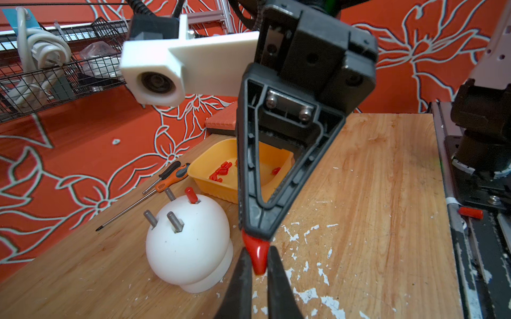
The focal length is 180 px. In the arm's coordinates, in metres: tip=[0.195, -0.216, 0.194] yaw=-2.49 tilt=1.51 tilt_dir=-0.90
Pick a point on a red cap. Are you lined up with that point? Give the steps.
Red cap: pixel (258, 246)
Spot straight below the gripper: (258, 255)
Offset right in the picture ~ 0.002 m
Offset up in the picture ~ -0.002 m
Picture right, in the arm's axes = (cos(yaw), sin(yaw)) = (cos(-2.49), sin(-2.49)) = (-0.795, -0.606)
Picture up, in the arm's axes = (-sin(yaw), cos(yaw)) = (0.606, -0.795)
Move = offset right * picture right + offset up * picture up = 0.002 * (-0.795, -0.606) + (-0.002) * (0.606, -0.795) = (-0.003, 0.000) m
Target = tip + move = (0.195, -0.216) + (-0.003, 0.000) = (0.192, -0.216) m
Length of the move = sqrt((-0.003)**2 + 0.000**2) = 0.003 m
Lined up (within 0.02 m)? 0.003 < 0.02, so yes
